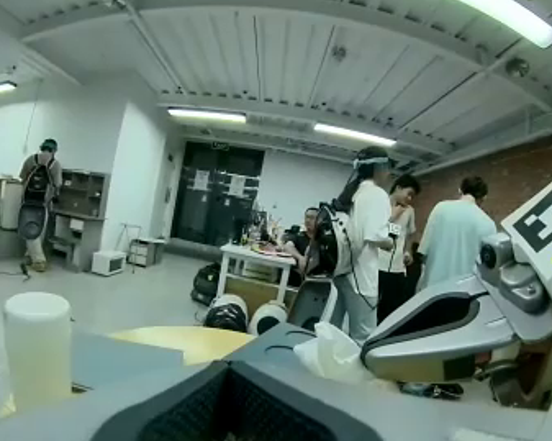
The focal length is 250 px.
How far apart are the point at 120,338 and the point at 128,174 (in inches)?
137.39

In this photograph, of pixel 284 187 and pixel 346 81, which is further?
pixel 284 187

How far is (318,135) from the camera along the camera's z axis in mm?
4409

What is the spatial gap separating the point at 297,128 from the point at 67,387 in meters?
4.617

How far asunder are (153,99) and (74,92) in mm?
1262

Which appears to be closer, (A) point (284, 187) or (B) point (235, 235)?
(B) point (235, 235)

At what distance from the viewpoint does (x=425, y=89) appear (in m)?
2.656

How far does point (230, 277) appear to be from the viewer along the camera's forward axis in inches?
80.67

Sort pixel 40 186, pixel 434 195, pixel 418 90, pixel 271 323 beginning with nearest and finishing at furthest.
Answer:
pixel 271 323 < pixel 40 186 < pixel 418 90 < pixel 434 195

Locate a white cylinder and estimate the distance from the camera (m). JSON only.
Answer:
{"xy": [36, 348], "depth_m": 0.123}

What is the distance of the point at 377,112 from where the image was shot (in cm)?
347.7

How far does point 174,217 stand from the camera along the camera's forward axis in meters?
4.421

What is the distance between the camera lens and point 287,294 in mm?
2080

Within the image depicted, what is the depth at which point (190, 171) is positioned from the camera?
449.1cm

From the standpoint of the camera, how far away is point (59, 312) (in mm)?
149

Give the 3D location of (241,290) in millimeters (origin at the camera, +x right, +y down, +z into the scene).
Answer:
(-279, 596, 2022)

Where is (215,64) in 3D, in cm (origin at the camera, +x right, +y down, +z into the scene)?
(-69.5, -200.7, 284.7)

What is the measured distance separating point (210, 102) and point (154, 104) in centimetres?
97.7
